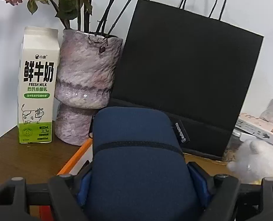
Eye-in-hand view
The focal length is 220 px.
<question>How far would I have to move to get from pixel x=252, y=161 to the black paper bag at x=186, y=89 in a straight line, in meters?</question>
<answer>0.235 meters</answer>
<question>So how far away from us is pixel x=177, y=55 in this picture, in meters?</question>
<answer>0.388 meters</answer>
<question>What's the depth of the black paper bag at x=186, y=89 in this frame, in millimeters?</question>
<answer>401 millimeters</answer>
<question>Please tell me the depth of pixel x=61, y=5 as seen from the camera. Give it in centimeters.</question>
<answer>36.9 centimeters</answer>
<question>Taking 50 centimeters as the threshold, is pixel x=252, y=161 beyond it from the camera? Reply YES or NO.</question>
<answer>NO</answer>
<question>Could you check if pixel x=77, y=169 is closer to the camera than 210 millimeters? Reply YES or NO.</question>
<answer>NO</answer>
